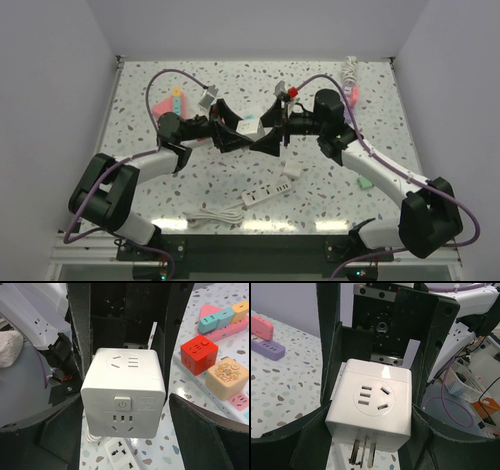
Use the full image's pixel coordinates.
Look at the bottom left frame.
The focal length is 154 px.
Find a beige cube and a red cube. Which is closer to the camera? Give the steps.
Beige cube: at (227, 376), depth ~ 28.5 cm
Red cube: at (198, 352), depth ~ 33.2 cm
Depths: 28.5 < 33.2
Closer to the camera: beige cube
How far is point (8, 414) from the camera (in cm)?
53.0
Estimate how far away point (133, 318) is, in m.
0.165
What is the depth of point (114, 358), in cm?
12.9
